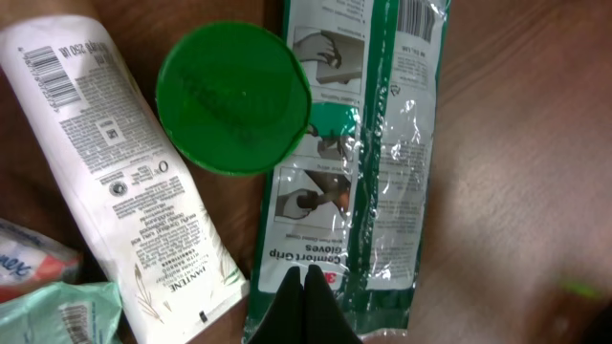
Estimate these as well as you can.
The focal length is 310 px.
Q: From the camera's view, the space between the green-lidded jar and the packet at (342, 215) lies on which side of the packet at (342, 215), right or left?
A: Left
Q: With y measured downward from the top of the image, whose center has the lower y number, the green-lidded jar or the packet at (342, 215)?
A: The green-lidded jar
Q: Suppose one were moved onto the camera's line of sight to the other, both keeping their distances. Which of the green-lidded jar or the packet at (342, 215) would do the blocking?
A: The green-lidded jar
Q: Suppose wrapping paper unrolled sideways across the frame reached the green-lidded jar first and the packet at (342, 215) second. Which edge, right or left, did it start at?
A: Left
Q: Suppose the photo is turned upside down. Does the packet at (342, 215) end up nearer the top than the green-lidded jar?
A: Yes
